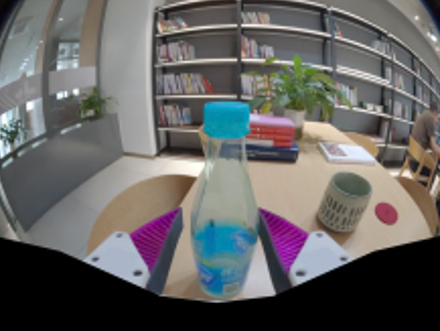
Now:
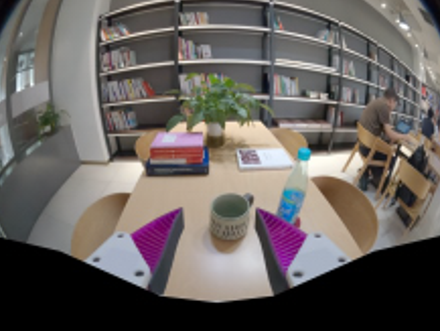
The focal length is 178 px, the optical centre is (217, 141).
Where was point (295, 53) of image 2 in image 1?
[352, 62]
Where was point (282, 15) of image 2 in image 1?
[338, 22]
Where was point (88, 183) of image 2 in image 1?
[129, 174]
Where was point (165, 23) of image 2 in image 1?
[226, 20]
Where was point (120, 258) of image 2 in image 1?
on the gripper
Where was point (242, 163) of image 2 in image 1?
[329, 154]
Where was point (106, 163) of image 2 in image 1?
[152, 157]
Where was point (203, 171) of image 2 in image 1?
[292, 158]
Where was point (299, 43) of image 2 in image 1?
[355, 52]
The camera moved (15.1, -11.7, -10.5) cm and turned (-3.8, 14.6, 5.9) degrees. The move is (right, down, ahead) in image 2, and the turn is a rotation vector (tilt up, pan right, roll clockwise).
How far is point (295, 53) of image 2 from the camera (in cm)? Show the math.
Match in image 1: (352, 62)
Lens distortion: too large to triangulate
Depth ≈ 202.8 cm
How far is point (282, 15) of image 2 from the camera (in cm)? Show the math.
Match in image 1: (338, 22)
Lens distortion: too large to triangulate
Depth ≈ 180.7 cm
